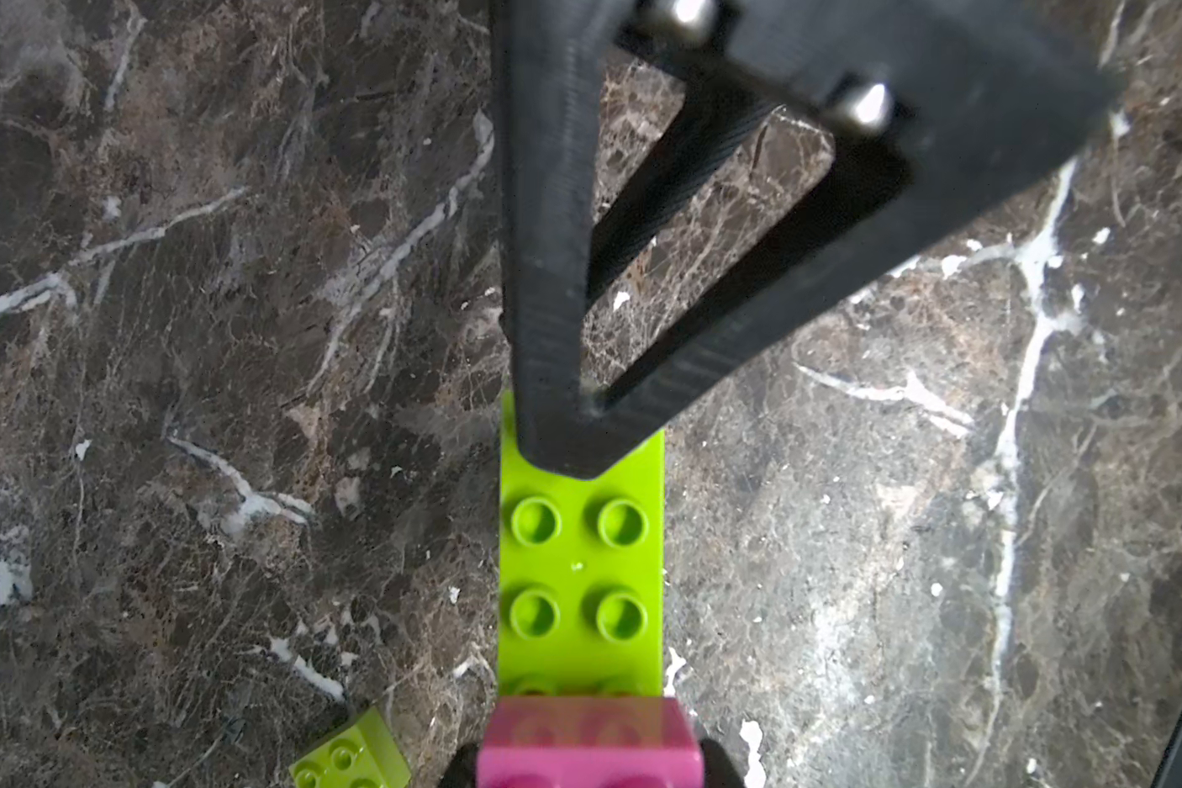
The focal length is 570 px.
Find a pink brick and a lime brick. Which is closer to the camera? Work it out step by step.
Pink brick: at (588, 767), depth ≈ 7.9 cm
Lime brick: at (583, 532), depth ≈ 10.7 cm
Comparison: 7.9 < 10.7
Answer: pink brick
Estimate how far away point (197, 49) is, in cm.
25.0
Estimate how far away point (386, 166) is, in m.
0.24
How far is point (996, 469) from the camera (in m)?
0.22
